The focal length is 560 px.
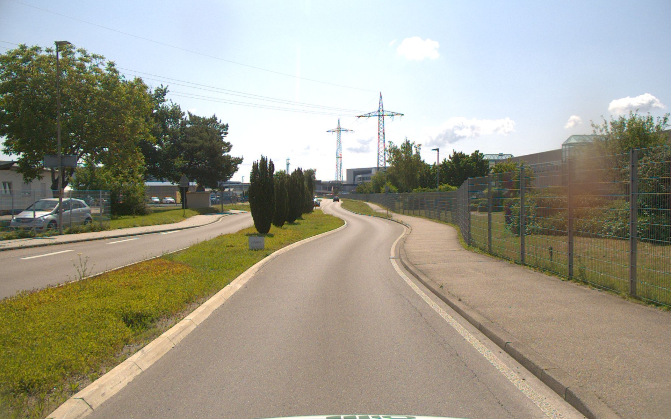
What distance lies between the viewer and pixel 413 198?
52792 millimetres

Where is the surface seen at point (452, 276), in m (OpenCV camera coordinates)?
(2.16, 1.30, 10.97)

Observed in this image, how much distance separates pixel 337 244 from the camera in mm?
21164

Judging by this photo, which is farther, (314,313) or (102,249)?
(102,249)

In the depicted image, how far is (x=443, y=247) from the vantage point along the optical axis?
17.5 metres

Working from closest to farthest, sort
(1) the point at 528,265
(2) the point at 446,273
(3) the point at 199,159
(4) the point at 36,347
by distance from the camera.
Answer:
1. (4) the point at 36,347
2. (2) the point at 446,273
3. (1) the point at 528,265
4. (3) the point at 199,159

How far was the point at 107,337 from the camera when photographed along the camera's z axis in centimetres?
585

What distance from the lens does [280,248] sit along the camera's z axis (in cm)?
1803

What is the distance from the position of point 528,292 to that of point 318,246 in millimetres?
11838

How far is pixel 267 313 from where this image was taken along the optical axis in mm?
7879

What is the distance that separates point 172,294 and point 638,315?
6198 mm

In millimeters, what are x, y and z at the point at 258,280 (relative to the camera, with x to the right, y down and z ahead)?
(-1665, 1425, 11344)

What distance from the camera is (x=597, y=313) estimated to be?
7.03 meters

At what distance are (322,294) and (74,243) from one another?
50.3 ft

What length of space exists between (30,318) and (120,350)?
183 centimetres

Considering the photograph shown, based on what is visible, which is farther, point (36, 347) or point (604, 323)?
point (604, 323)

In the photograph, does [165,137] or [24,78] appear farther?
[165,137]

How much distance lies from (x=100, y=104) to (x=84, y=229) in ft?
38.9

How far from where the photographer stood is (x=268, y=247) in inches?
720

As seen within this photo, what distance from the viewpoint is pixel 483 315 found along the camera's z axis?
7.20 m

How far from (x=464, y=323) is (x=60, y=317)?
16.1ft

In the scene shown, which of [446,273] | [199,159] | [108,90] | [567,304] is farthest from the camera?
[199,159]

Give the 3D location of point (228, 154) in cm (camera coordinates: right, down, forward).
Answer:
(-1242, -541, 6225)
